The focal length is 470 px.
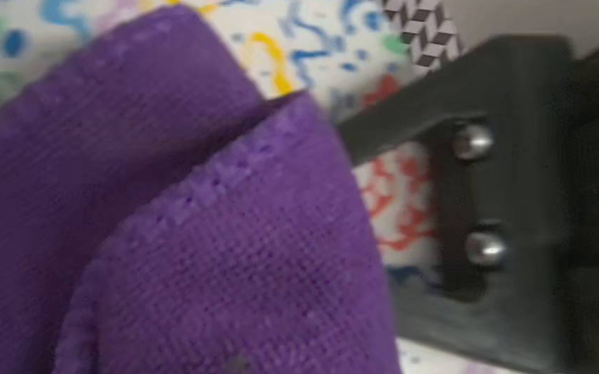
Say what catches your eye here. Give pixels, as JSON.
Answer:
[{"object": "cloth", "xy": [53, 289]}]

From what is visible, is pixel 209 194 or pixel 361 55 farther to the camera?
pixel 361 55

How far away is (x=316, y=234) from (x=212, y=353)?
24mm

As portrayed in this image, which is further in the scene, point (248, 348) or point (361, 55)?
point (361, 55)

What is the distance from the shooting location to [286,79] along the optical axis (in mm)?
122

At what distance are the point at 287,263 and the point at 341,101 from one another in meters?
0.06

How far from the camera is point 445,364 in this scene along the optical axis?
0.12m

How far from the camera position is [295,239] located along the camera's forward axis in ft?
0.25

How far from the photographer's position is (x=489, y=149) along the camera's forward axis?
11.0 centimetres

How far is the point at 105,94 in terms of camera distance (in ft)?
0.30

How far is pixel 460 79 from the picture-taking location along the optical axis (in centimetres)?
11.2

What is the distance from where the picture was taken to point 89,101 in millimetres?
91

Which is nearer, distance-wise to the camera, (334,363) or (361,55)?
(334,363)

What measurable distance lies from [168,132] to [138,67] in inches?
0.68

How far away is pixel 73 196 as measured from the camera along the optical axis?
0.09 metres

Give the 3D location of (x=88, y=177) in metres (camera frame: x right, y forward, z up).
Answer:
(-0.041, 0.086, 0.002)

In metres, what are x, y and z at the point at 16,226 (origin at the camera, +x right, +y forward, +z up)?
(-0.052, 0.081, -0.007)
